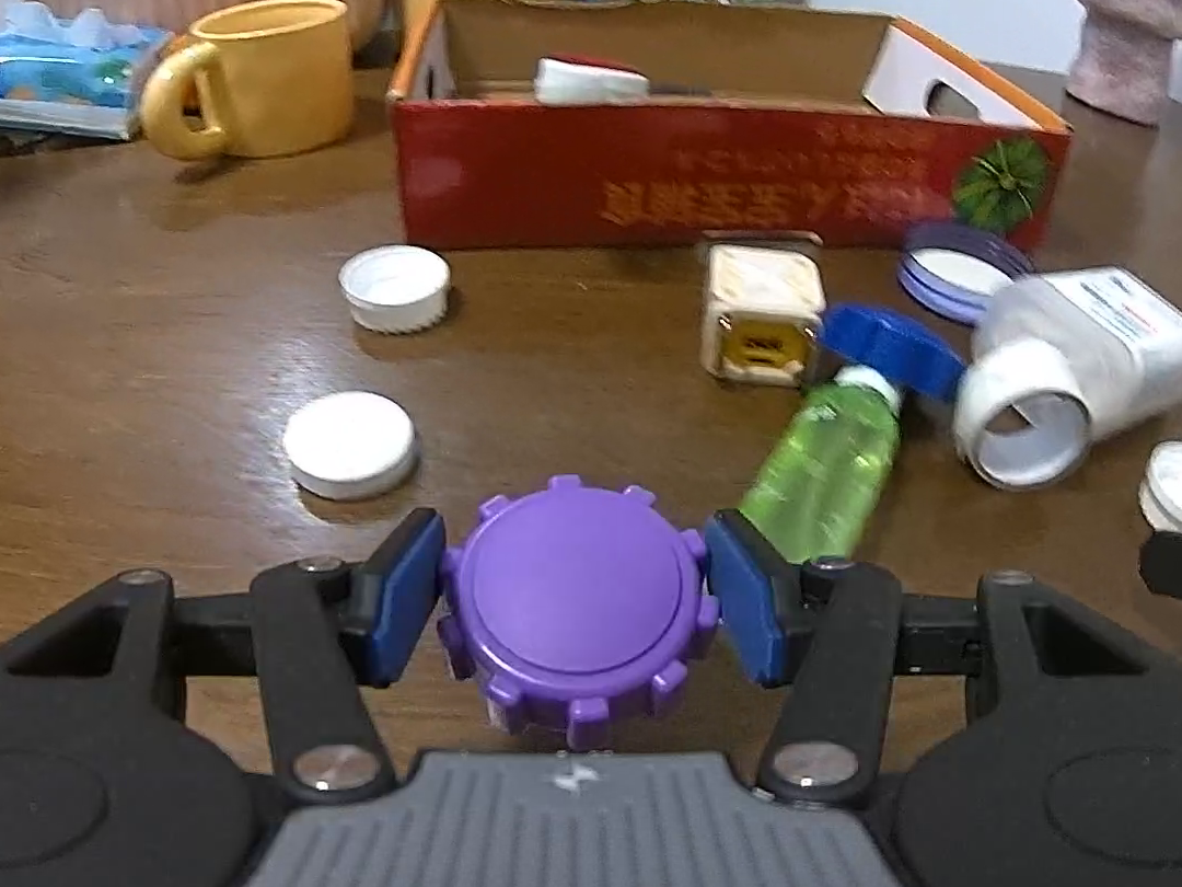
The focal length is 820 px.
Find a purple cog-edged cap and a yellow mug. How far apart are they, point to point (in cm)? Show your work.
Purple cog-edged cap: at (579, 602), depth ≈ 12.7 cm
Yellow mug: at (268, 69), depth ≈ 41.9 cm
Offset in the image plane ≈ 25.6 cm
Depth offset = 41.9 - 12.7 = 29.2 cm
Total distance = √(offset in the image plane² + depth offset²) = √(25.6² + 29.2²) = 38.8 cm
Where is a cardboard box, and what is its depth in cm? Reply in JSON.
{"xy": [803, 118], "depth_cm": 33.3}
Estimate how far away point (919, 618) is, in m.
0.096
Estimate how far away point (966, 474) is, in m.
0.251
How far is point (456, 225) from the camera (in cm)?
35.3
